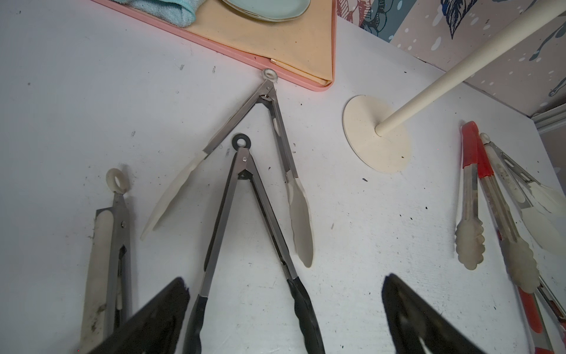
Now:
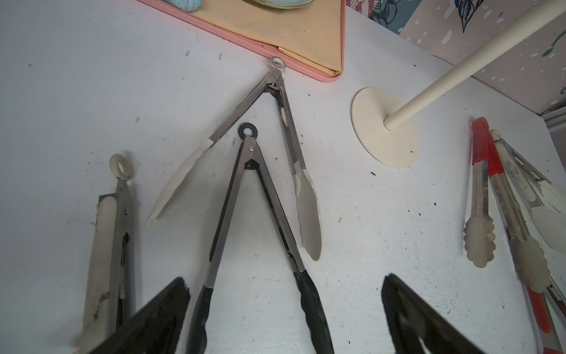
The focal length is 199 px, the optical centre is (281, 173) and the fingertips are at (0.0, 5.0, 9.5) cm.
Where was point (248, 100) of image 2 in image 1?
[241, 112]
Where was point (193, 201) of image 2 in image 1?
[188, 211]
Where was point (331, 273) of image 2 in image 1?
[324, 279]
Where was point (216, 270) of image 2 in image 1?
[210, 280]
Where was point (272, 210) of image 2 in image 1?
[265, 219]
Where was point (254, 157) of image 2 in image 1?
[247, 168]
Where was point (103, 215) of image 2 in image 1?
[100, 228]
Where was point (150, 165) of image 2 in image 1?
[146, 178]
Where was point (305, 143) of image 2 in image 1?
[297, 152]
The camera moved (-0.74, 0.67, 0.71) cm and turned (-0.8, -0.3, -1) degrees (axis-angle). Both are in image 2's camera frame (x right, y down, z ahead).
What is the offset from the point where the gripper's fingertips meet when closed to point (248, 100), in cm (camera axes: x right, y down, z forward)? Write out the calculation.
In image 1: (241, 112)
Lens distortion: small
With the camera's turn undone = (241, 112) rotated by (0.8, 0.3, 1) degrees = (243, 108)
Parallax in y = 108 - 100 = 8 px, too small to triangulate
Depth by eye ≈ 23.5 cm
Right of the camera ≈ -4.0 cm
Down from the camera ≈ -8.0 cm
Offset = (right, down, depth) - fingertips = (-4.0, -8.0, 23.5) - (0.0, 5.0, 9.5) = (-4.0, -13.0, 14.0) cm
Between the fingers? no
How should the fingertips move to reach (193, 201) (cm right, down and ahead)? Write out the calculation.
In image 1: (188, 211)
Lens distortion: small
With the camera's turn undone = (188, 211) rotated by (0.8, 0.3, 1) degrees = (189, 206)
Parallax in y = 206 - 201 = 5 px, too small to triangulate
Depth by eye ≈ 20.0 cm
Right of the camera = (x - centre x) × depth / focal length = (193 - 281) × 20.0 / 199 = -8.8 cm
Down from the camera = (y - centre y) × depth / focal length = (201 - 173) × 20.0 / 199 = 2.8 cm
Offset = (right, down, depth) - fingertips = (-8.8, 2.8, 20.0) - (0.0, 5.0, 9.5) = (-8.8, -2.2, 10.5) cm
Between the fingers? no
